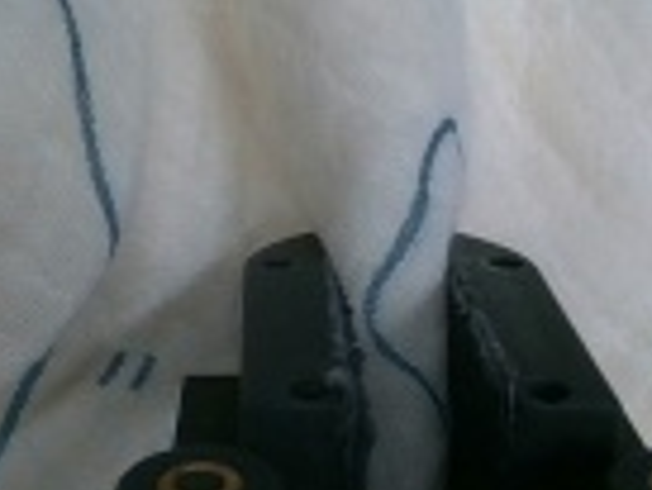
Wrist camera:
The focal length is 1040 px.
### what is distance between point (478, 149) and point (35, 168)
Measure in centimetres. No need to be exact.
4 centimetres

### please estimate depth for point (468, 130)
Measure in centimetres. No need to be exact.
10 centimetres

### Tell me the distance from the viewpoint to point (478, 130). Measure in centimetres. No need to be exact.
10 centimetres

